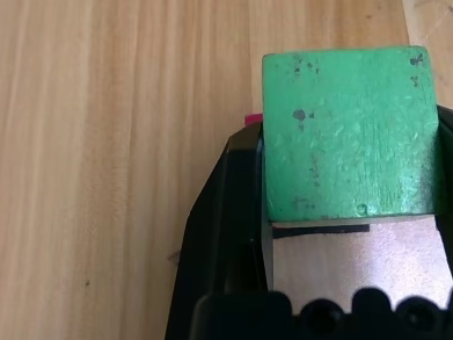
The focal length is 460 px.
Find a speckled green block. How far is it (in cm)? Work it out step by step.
Location: (350, 115)
Endpoints: (266, 139), (437, 131)
Apparent size = √((437 - 266)² + (139 - 131)²) = 171 px
Actual size ≈ 4.1 cm
Depth = focal length × actual size / apparent size = 460 × 4.1 / 171 = 11.0 cm
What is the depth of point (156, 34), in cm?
23.6
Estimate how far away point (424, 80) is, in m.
0.113
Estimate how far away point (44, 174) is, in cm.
21.0
